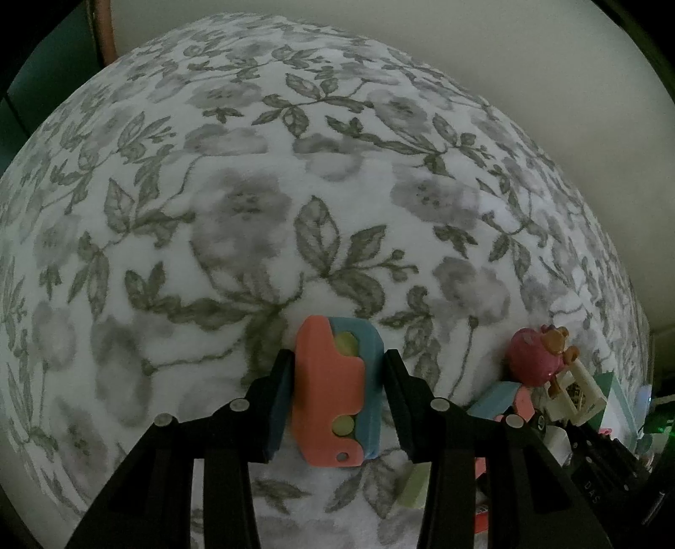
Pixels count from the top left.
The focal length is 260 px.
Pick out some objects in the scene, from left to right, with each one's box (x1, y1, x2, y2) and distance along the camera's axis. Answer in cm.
red plastic object: [291, 315, 365, 467]; 10.1 cm
yellow-green block: [397, 462, 431, 508]; 10.5 cm
red plastic object: [506, 326, 564, 387]; 12.0 cm

